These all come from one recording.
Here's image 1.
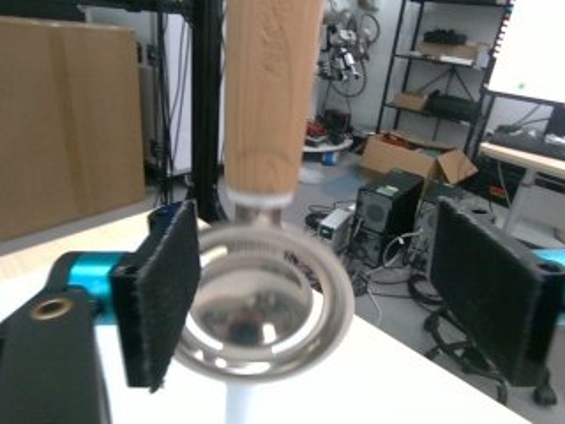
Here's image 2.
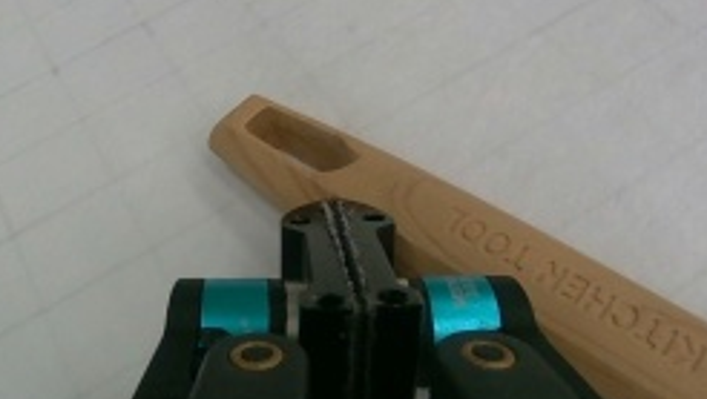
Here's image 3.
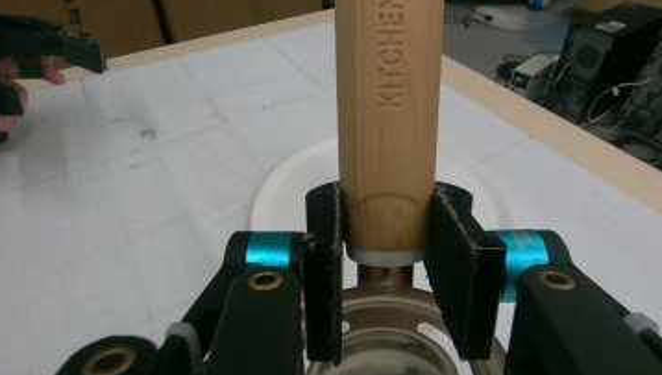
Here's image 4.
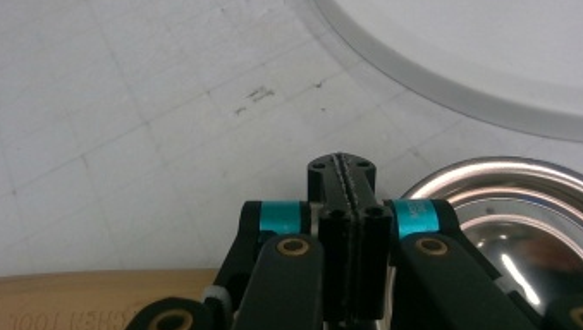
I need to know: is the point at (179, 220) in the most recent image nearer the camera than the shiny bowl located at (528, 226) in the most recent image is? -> No.
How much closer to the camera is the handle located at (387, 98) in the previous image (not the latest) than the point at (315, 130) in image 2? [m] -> 0.03
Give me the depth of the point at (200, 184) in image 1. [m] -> 1.41
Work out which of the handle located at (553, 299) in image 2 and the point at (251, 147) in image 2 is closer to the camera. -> handle located at (553, 299) in image 2
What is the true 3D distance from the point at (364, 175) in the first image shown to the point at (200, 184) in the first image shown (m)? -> 1.60
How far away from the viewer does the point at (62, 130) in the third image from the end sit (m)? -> 0.13
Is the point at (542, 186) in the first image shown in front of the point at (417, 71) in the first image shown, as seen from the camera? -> Yes.
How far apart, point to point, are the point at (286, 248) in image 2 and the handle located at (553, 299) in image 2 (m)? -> 0.04
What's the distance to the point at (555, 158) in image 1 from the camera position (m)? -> 1.27
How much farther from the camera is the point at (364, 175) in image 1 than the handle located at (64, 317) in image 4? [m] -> 2.65
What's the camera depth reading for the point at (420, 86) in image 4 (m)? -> 0.12
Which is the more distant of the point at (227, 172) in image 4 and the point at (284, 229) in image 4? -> point at (227, 172) in image 4
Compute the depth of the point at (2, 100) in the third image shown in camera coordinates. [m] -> 0.31
